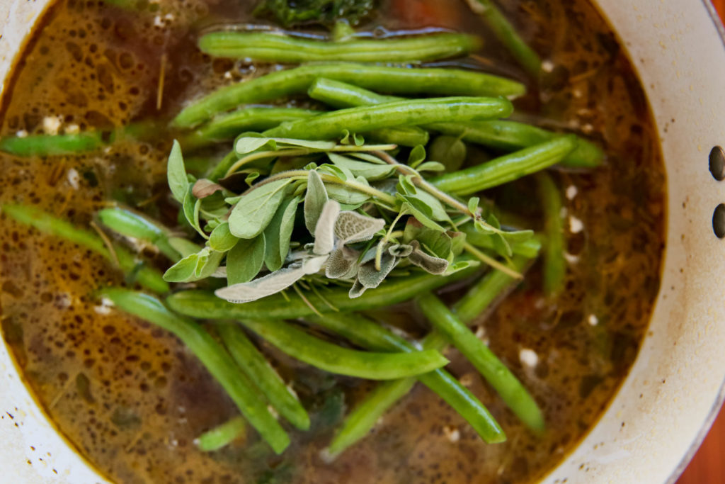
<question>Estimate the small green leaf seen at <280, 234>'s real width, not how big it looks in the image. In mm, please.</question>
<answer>9 millimetres</answer>
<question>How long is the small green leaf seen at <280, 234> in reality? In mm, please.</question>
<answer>24 millimetres</answer>
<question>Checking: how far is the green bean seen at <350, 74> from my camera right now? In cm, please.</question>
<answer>29.9 centimetres</answer>
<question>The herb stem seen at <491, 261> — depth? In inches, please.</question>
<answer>11.9 inches</answer>
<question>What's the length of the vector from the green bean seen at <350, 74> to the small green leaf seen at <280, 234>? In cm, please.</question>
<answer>7.2 centimetres</answer>
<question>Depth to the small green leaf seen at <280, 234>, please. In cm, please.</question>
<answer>26.2 centimetres</answer>
